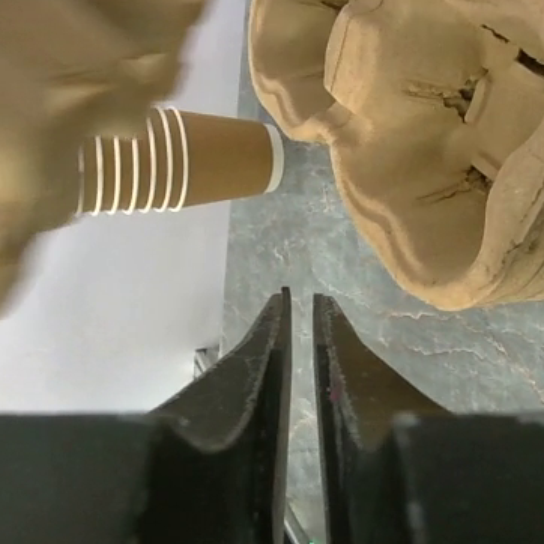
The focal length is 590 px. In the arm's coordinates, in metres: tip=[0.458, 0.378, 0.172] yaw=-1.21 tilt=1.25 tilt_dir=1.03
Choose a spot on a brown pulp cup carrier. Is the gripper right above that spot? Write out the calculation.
Brown pulp cup carrier: at (517, 107)
Spot straight below the gripper: (459, 292)
Gap right in the image ~ -0.012 m, after correcting for the viewing angle (in raw pixels, the point is right of the landing spot)
Gap up in the image ~ 0.059 m
Image right, in the arm's axes = (cos(yaw), sin(yaw)) = (cos(-1.21), sin(-1.21)) = (0.353, -0.936)
Image up, in the arm's axes = (-sin(yaw), cos(yaw)) = (0.936, 0.353)
Move = gap right * image right + gap up * image up = -0.012 * (0.353, -0.936) + 0.059 * (0.936, 0.353) = (0.051, 0.032) m
Goal = tip + move = (0.458, 0.378) + (0.051, 0.032) = (0.509, 0.410) m
Length of the move = sqrt(0.051**2 + 0.032**2) = 0.060 m
Lined up (within 0.02 m)? 0.060 >= 0.02, so no
